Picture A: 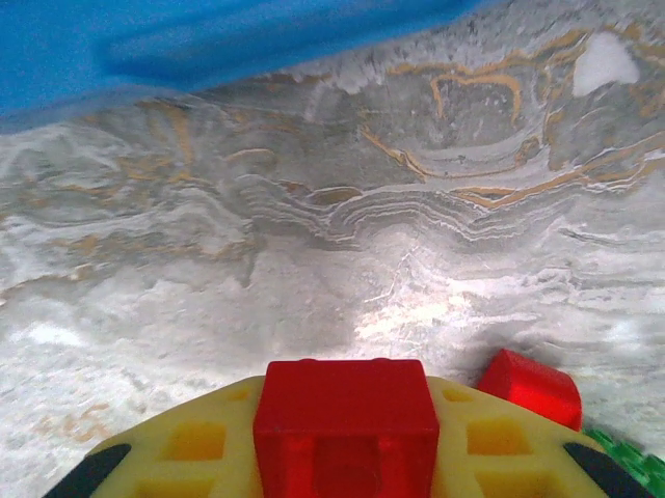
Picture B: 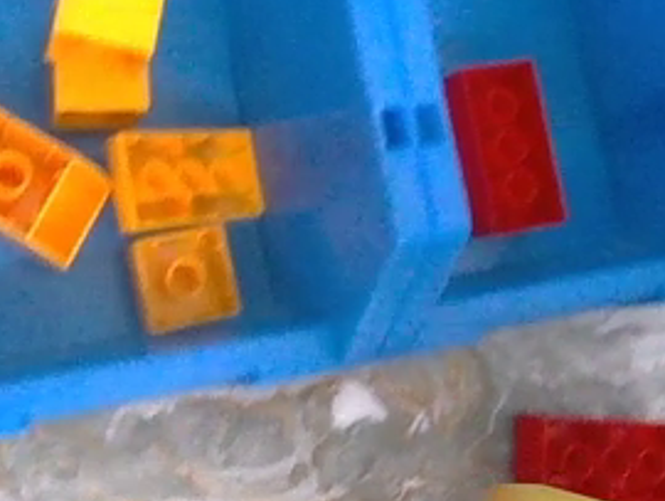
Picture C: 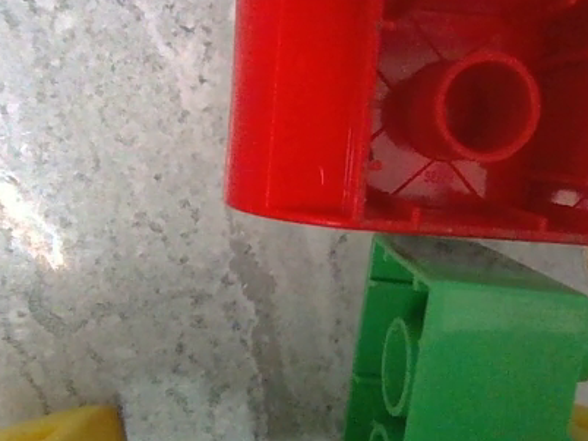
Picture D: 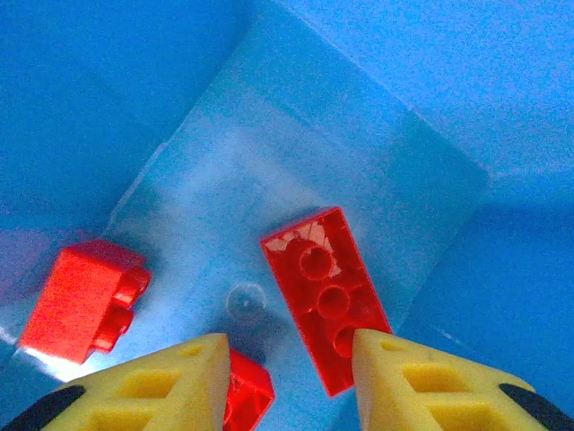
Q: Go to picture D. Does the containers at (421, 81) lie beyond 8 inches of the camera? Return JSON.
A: {"answer": false}
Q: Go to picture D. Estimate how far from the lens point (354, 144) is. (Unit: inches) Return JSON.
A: {"answer_in": 5.9}
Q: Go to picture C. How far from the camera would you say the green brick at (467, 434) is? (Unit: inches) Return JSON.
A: {"answer_in": 2.5}
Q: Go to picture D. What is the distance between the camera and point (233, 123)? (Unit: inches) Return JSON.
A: {"answer_in": 5.5}
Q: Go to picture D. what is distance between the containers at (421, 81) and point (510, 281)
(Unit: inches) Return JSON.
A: {"answer_in": 3.1}
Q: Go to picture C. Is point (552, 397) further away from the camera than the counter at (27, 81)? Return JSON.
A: {"answer": false}
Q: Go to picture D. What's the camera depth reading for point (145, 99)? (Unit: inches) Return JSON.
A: {"answer_in": 3.9}
